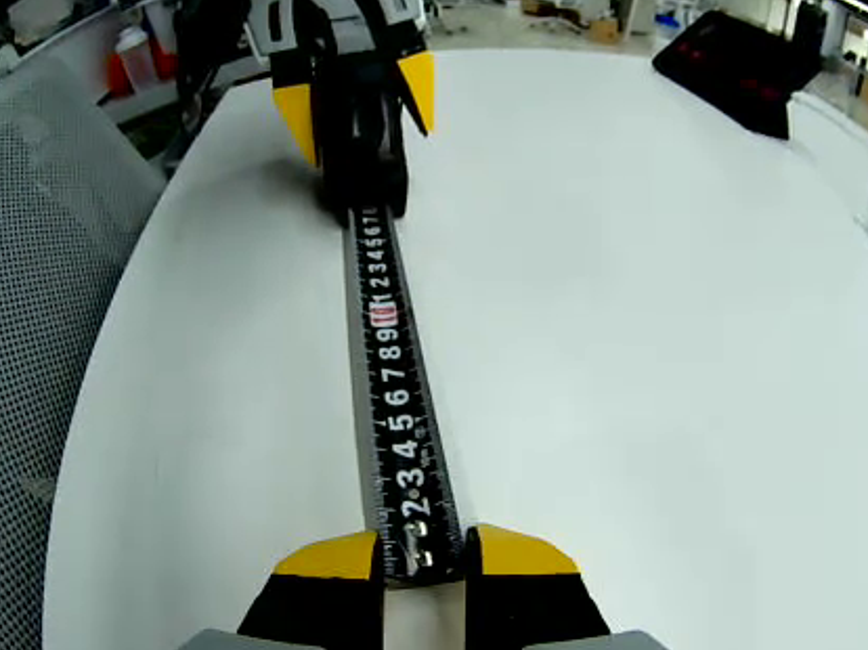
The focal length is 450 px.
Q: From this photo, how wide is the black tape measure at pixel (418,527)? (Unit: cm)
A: 2.7 cm
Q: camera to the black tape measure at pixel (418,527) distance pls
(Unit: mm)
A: 118 mm
